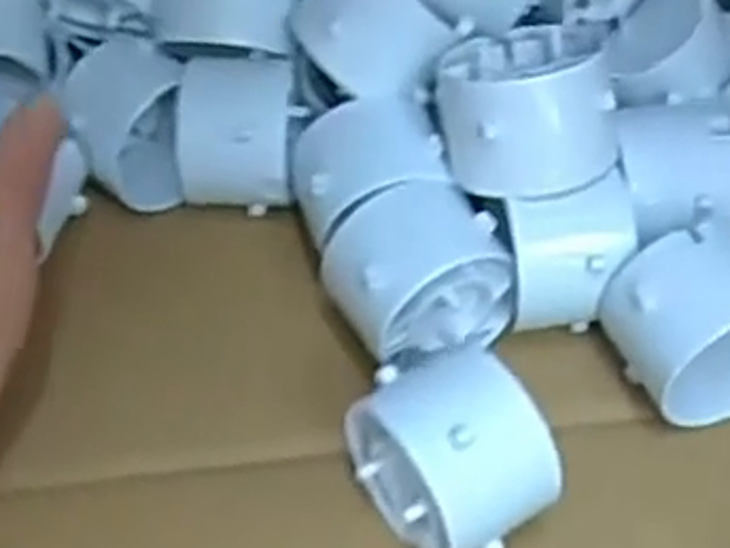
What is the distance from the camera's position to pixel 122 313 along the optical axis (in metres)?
0.42

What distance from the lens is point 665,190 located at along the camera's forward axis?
384mm

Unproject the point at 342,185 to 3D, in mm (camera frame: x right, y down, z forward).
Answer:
(-7, -27, 389)

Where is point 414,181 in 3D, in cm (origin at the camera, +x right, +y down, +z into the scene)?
(1.5, -2.8, 38.5)

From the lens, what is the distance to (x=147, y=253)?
0.43 metres

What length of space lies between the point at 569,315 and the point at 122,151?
0.15 m

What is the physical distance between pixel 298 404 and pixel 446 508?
12.3 centimetres

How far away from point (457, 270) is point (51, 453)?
136 millimetres

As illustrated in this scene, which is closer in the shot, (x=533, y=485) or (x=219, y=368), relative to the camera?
(x=533, y=485)

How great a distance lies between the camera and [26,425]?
1.279 ft

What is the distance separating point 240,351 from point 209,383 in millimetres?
17

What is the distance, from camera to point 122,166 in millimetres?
420

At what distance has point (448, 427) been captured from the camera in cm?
32.1

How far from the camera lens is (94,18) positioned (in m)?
0.43

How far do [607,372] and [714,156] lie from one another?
0.236 feet

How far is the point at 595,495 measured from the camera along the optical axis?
36.4 centimetres

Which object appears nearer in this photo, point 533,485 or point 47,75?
point 533,485

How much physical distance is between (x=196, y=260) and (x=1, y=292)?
107mm

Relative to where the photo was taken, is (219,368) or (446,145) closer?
(446,145)

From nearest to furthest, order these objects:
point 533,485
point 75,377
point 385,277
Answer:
point 533,485
point 385,277
point 75,377

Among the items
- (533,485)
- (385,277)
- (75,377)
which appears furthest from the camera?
(75,377)

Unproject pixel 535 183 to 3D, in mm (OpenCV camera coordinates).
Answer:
(49, -26, 370)

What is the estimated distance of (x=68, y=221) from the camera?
417 millimetres
